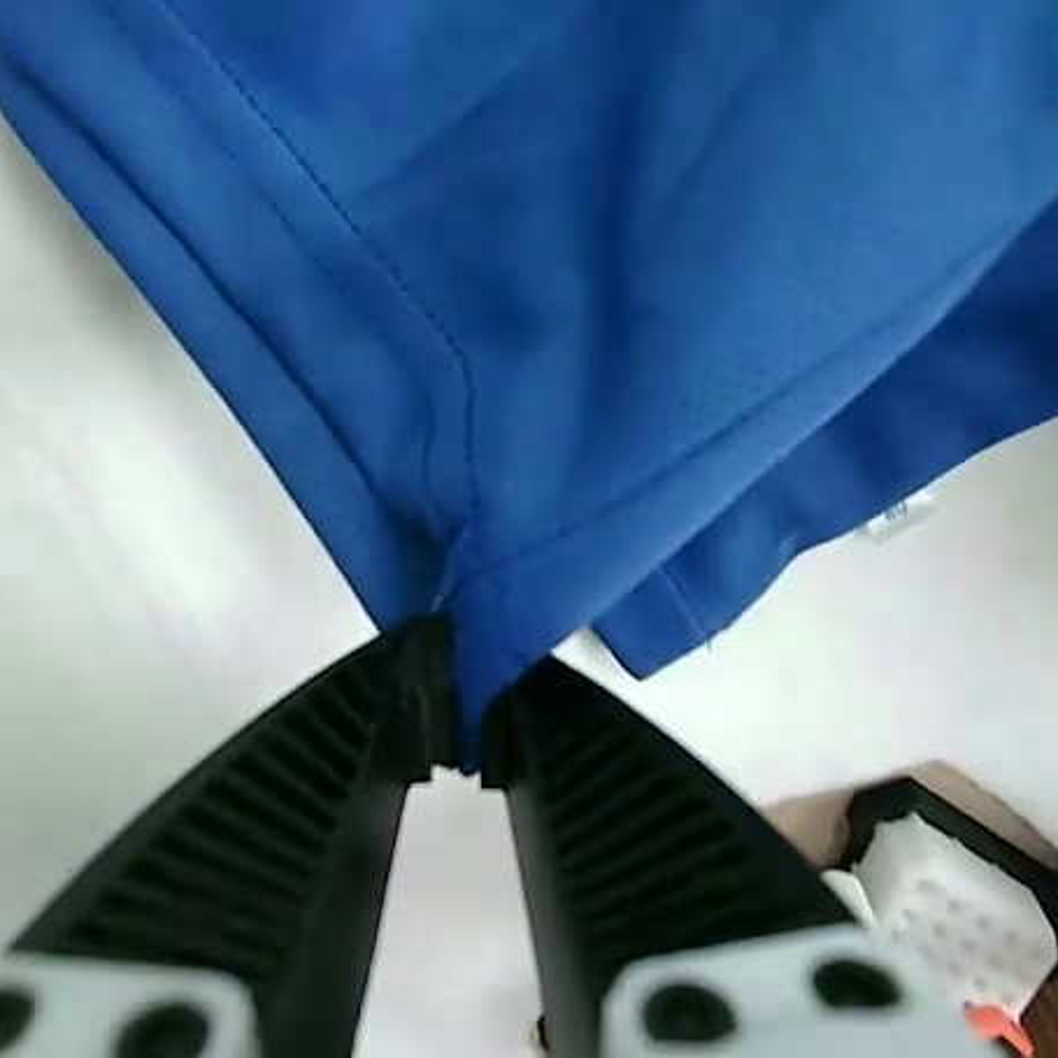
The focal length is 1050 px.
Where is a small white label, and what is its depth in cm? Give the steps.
Position in the image: (919, 505)
Endpoints: (866, 533), (933, 500)
Size in pixels = √((933 - 866)² + (533 - 500)²) = 75 px
Physical size ≈ 1.4 cm
Depth = focal length × physical size / size in pixels = 1050 × 1.4 / 75 = 19.6 cm
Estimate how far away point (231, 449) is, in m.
0.19
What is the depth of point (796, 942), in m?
0.08
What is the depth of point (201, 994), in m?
0.07
